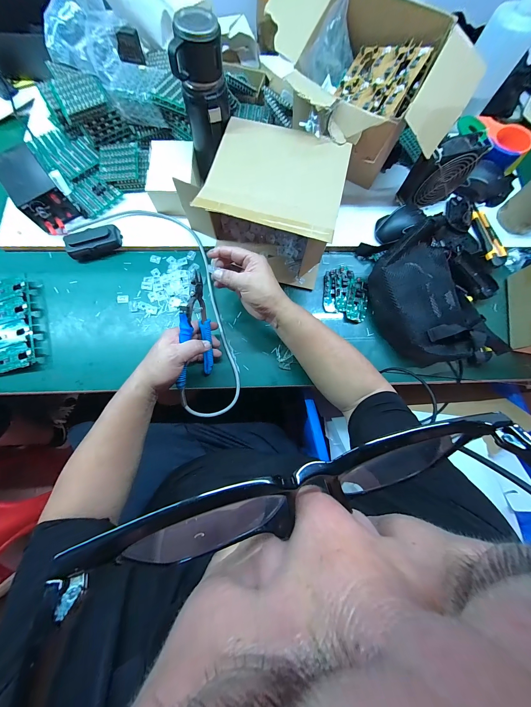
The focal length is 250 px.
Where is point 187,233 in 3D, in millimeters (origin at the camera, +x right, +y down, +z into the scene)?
(-167, -256, 531)

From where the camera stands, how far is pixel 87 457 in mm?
345

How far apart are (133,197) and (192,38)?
0.29 meters

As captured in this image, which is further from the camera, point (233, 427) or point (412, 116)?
point (233, 427)

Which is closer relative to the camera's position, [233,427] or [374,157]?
[374,157]

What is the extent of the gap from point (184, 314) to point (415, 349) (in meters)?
0.41

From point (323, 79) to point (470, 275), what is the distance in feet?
1.60

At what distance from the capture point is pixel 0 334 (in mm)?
476

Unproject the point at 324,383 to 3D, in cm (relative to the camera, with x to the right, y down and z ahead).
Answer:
(10.4, 5.3, 43.7)

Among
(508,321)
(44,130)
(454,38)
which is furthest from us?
(44,130)

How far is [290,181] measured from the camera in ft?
1.44

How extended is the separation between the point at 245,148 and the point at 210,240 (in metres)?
0.17

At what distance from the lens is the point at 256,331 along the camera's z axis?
50.7 centimetres

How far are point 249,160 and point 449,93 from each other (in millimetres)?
344

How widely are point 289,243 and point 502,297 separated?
0.47 m

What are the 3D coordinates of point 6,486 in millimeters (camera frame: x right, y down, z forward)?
(-1016, 522, 971)

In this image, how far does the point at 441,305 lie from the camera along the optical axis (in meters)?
0.47

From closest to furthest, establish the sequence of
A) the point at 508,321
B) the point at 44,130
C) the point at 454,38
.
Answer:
the point at 454,38
the point at 508,321
the point at 44,130

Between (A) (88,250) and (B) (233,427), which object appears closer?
(A) (88,250)

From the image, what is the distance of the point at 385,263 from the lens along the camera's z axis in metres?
0.46

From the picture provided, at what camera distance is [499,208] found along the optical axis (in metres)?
0.57

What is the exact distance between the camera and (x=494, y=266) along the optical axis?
516 millimetres

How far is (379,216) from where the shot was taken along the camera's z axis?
0.55 meters
